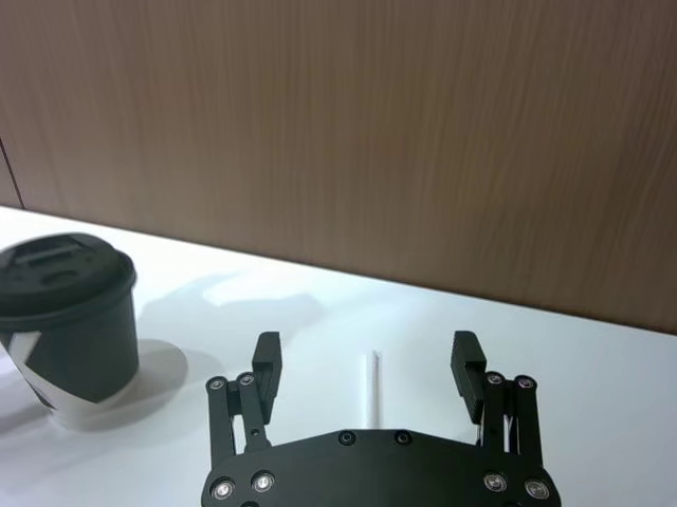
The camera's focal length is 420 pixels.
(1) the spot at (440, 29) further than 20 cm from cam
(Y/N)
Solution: Y
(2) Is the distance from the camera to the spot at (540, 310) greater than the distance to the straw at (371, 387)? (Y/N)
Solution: Y
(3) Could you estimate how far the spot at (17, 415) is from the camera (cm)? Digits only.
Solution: 28.7
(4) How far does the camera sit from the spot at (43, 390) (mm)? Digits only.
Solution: 263
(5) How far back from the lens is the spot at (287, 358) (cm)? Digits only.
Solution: 34.8
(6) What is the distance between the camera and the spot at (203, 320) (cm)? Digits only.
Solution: 38.8
